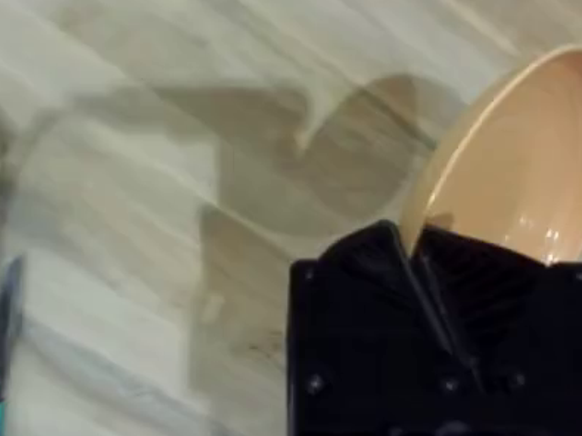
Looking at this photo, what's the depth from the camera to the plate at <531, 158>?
22.7 centimeters

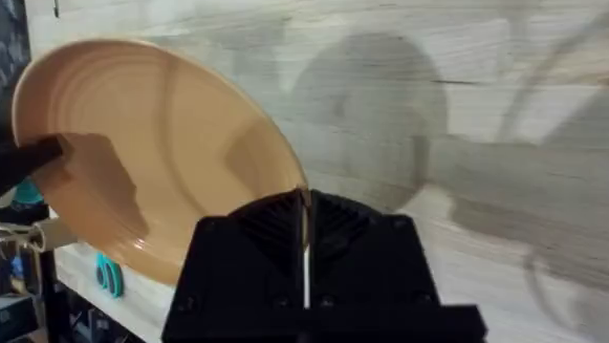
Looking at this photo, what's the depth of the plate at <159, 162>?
22.6 centimeters

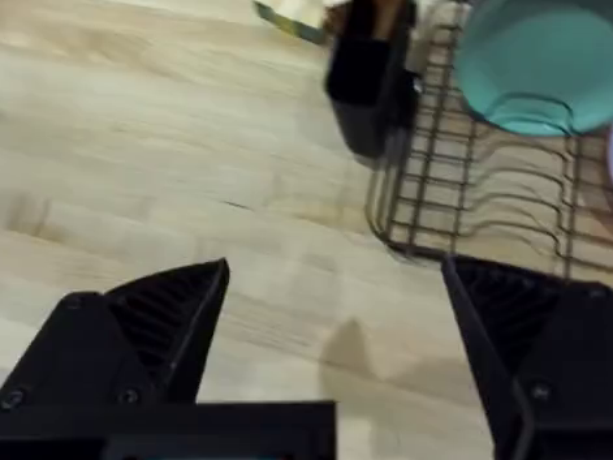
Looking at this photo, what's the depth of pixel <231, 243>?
51.7 centimeters

